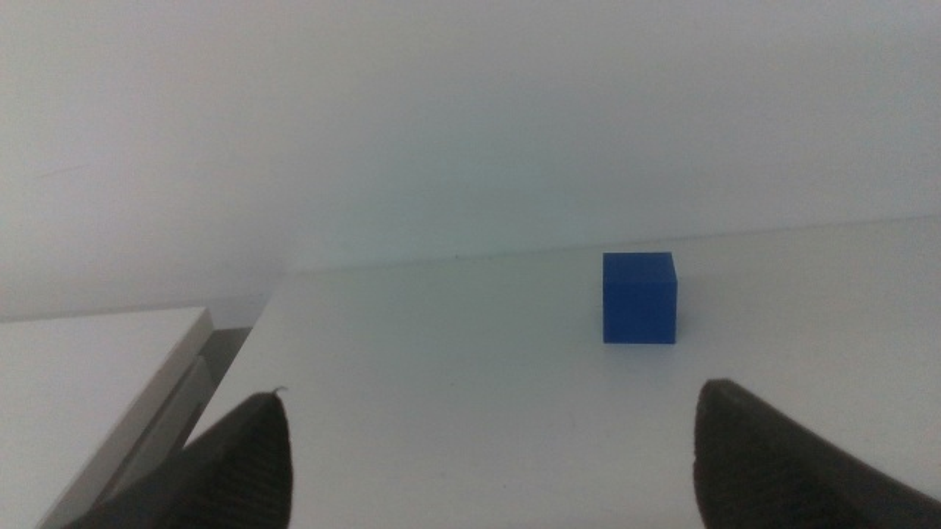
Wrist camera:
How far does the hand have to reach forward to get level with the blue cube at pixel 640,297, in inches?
12.9in.
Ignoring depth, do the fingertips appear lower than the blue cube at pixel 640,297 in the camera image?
Yes.
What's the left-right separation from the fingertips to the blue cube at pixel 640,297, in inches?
It comes to 4.6in right.
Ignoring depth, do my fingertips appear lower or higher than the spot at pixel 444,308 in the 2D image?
The fingertips are lower in the 2D image.
